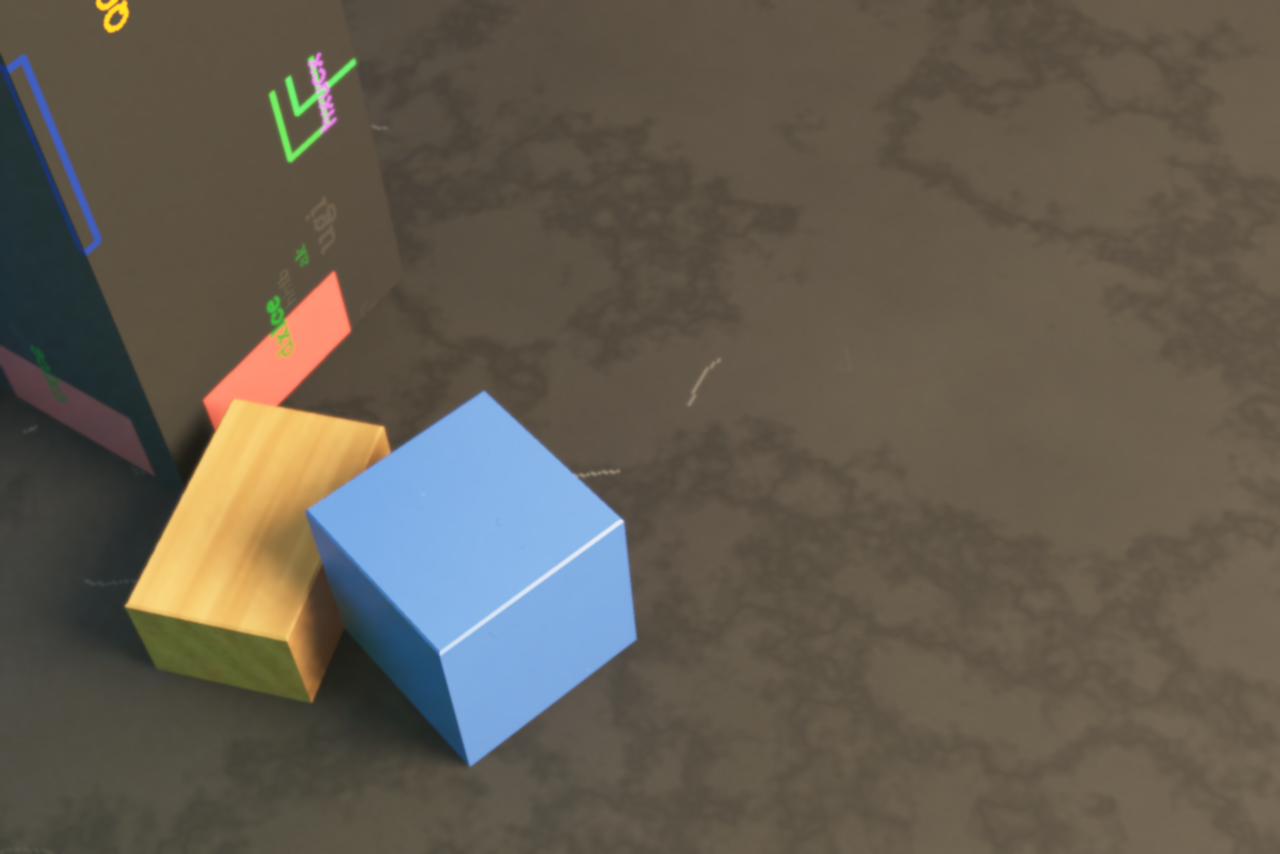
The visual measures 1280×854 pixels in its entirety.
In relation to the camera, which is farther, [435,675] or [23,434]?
[23,434]

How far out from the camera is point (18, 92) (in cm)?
30.2

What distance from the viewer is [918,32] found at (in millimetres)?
471

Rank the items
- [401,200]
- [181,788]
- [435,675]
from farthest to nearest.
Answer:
[401,200], [181,788], [435,675]

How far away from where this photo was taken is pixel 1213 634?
35.7 cm

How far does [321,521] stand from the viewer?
1.096ft

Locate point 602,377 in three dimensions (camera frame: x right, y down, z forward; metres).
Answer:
(-0.008, -0.011, 0.406)

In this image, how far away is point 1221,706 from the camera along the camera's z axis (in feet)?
1.140

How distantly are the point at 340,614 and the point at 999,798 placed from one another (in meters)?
0.132

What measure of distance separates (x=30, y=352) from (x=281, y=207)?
63 millimetres

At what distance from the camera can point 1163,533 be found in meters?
0.372

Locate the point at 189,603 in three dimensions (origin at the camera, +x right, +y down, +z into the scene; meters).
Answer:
(-0.085, 0.033, 0.346)

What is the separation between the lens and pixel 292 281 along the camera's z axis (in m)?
0.390

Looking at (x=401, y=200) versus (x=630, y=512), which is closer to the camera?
(x=630, y=512)

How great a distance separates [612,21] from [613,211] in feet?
0.228

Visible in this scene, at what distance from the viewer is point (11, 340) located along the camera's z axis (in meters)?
0.387

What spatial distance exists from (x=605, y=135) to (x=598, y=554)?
0.154 m

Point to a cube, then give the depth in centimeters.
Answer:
[477,574], 32.5 centimeters
